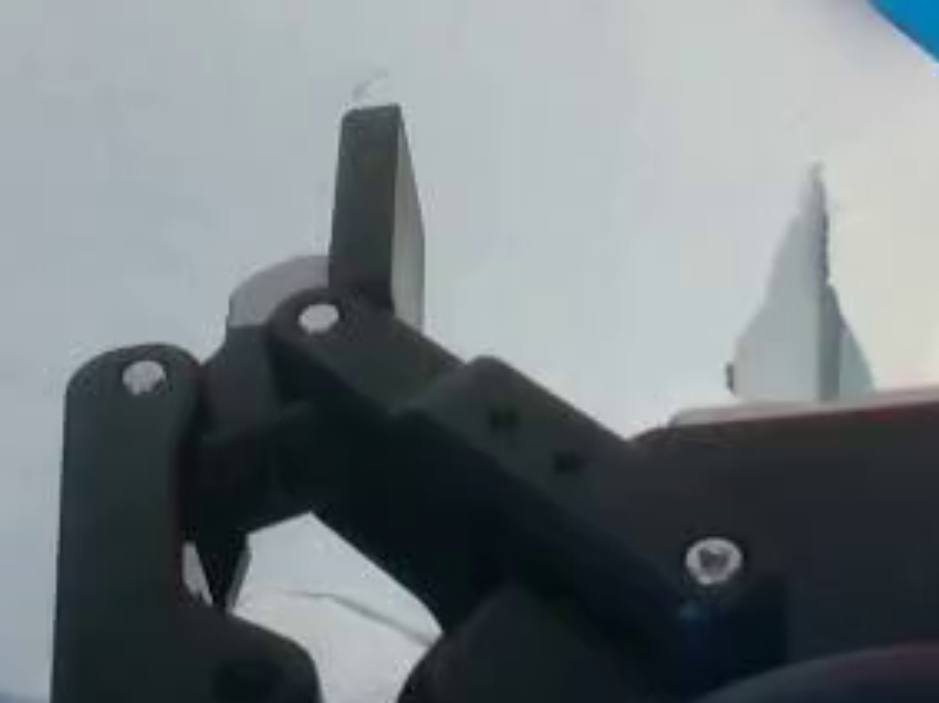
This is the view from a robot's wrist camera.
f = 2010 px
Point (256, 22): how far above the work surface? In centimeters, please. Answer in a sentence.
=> Its height is 0.0 centimetres.
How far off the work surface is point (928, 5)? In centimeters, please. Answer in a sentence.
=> Its height is 5.2 centimetres.
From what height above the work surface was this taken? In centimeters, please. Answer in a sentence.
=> It's 51.5 centimetres up.
